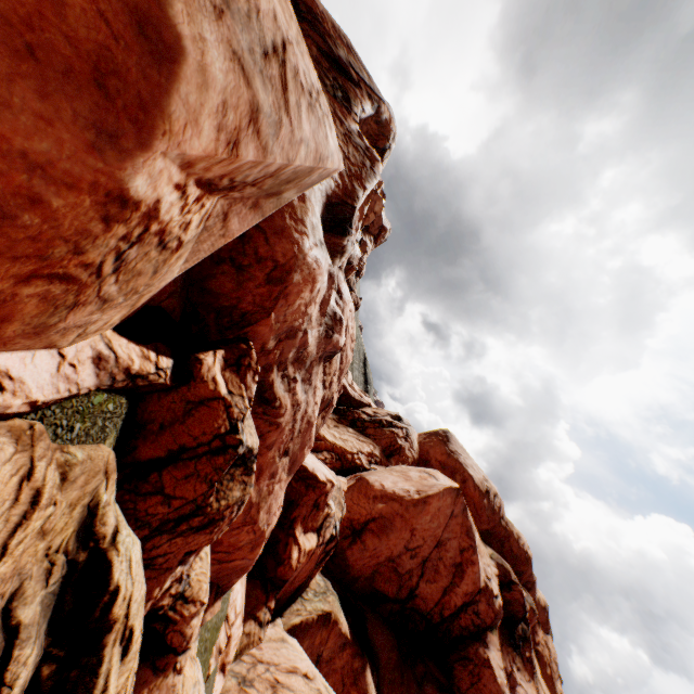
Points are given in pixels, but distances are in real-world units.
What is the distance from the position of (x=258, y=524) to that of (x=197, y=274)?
4979 mm

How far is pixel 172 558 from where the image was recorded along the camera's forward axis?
13.2 feet

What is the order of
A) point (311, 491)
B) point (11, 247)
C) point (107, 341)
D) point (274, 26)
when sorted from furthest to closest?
1. point (311, 491)
2. point (107, 341)
3. point (274, 26)
4. point (11, 247)

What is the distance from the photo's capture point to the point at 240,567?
7184 mm

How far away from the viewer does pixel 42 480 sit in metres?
2.22

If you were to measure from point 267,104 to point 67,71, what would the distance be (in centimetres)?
96

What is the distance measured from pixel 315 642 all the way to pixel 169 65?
22362 millimetres

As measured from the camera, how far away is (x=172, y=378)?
139 inches

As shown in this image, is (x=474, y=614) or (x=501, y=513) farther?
(x=501, y=513)

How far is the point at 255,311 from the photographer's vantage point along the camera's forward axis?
430 centimetres

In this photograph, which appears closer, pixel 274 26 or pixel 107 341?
pixel 274 26

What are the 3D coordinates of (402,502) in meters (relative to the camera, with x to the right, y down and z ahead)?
(4.26, 11.88, 26.50)

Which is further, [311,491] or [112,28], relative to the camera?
[311,491]

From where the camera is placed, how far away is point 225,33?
1530 millimetres

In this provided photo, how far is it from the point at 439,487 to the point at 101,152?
30864mm

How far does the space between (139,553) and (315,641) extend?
62.9 ft

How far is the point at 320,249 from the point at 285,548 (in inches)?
573

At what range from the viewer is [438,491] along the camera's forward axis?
27641 mm

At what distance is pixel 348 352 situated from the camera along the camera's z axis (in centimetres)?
1002

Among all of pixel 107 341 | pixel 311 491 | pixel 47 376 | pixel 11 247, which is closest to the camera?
pixel 11 247

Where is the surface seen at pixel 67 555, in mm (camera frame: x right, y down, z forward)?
(-1947, 1456, 2420)

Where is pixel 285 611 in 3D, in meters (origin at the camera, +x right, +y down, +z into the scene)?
(-3.08, 13.27, 17.44)

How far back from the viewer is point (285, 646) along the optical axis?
47.4ft
